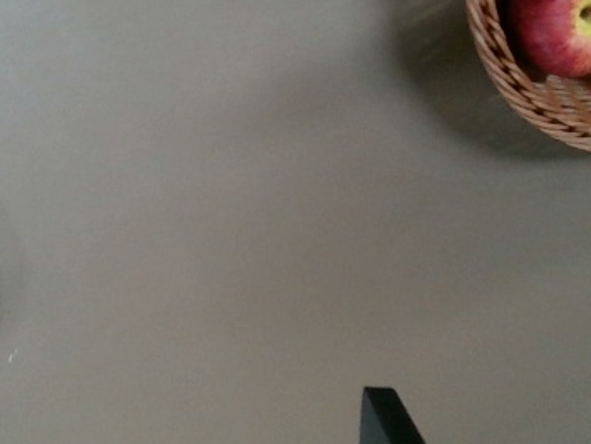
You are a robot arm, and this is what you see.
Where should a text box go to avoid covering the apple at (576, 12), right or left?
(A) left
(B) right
(A)
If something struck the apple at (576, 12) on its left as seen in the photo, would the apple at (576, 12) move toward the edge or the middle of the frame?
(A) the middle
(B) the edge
(B)
